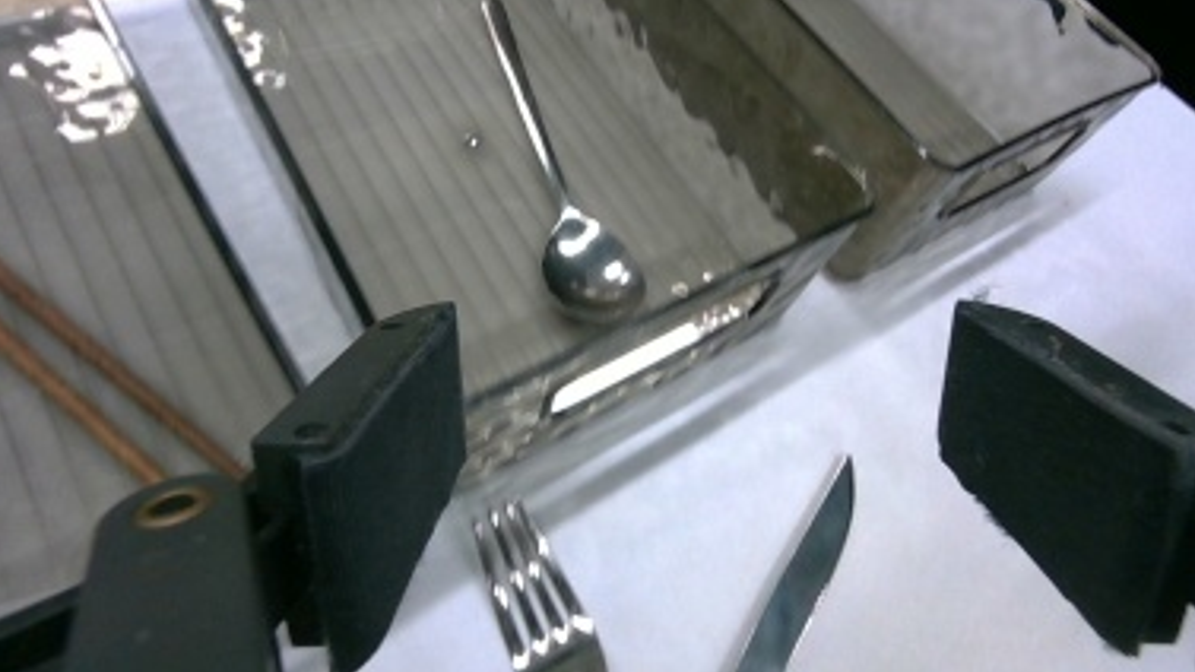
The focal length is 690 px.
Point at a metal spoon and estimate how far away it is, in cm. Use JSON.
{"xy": [591, 271], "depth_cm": 24.9}
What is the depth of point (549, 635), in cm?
20.1
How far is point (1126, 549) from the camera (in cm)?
7.0
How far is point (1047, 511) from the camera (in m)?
0.081
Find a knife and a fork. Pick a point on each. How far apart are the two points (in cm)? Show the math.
Knife: at (809, 565), depth ≈ 22.8 cm
Fork: at (549, 635), depth ≈ 20.1 cm
Gap across the image ≈ 8.3 cm
Depth gap = 22.8 − 20.1 = 2.7 cm
Distance = √(gap across the image² + depth gap²) = √(8.3² + 2.7²) = 8.7 cm
